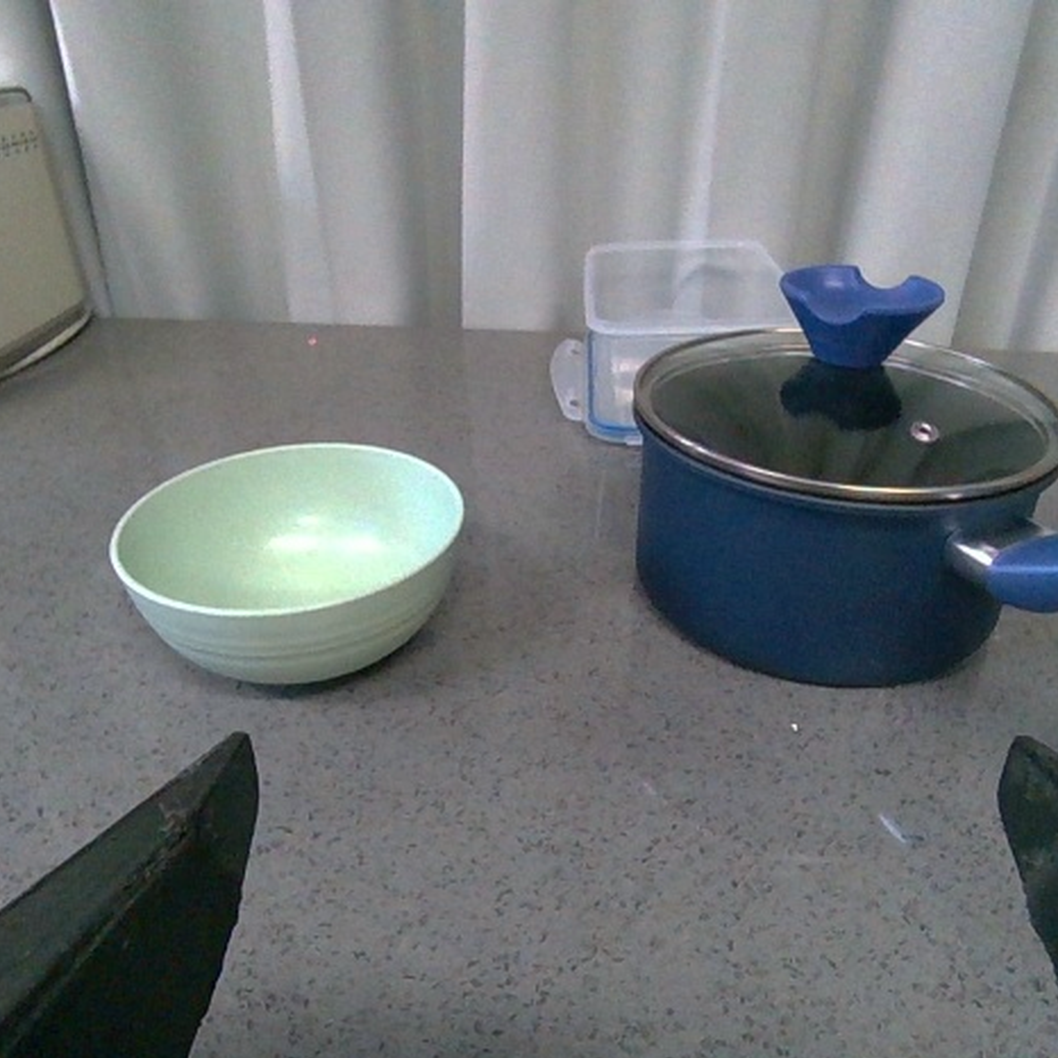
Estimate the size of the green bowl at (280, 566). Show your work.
Actual size ≈ 12.3 cm
Edges: (112, 563), (452, 563)
Size in the image = 452 - 112 = 340 px
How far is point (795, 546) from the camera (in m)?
0.317
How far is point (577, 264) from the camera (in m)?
0.725
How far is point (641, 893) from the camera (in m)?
0.268
